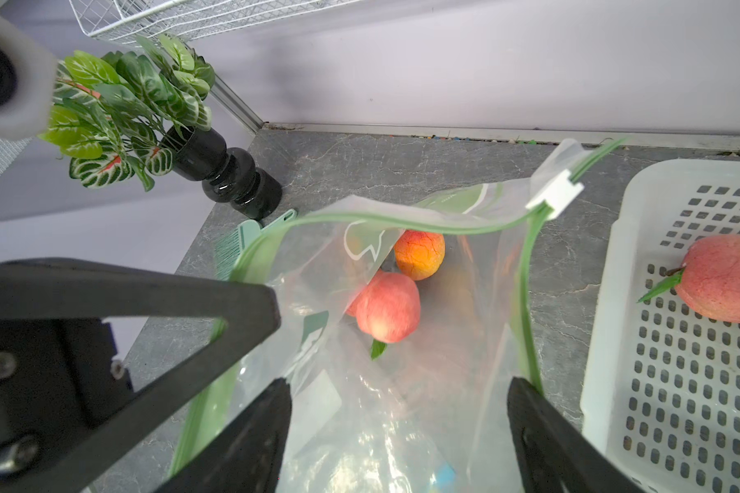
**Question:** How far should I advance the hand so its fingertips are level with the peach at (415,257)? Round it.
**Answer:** 21 cm

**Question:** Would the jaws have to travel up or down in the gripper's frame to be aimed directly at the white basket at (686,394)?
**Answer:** Down

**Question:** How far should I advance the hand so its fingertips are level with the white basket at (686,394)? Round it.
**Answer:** 10 cm

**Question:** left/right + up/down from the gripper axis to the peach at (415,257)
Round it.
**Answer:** Right 2 cm, then down 7 cm

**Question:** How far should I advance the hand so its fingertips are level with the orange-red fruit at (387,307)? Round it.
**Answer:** 16 cm

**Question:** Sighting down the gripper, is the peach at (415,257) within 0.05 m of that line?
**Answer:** Nope

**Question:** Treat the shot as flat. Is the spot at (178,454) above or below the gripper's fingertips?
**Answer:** Below

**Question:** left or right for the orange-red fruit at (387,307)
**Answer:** Left

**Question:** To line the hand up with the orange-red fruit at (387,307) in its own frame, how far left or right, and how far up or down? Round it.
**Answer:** Left 1 cm, then down 9 cm

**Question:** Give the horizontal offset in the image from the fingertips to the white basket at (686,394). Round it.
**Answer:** Right 25 cm

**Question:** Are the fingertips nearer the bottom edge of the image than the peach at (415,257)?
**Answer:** Yep

